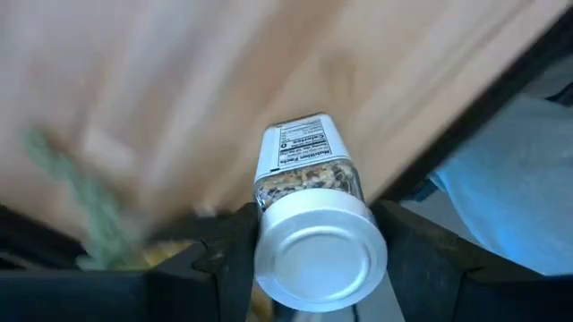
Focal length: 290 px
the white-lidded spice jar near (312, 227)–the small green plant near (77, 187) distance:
0.194 m.
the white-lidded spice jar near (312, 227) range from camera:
0.084 m.
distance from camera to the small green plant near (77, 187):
0.200 m.
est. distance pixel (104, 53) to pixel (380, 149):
0.177 m.
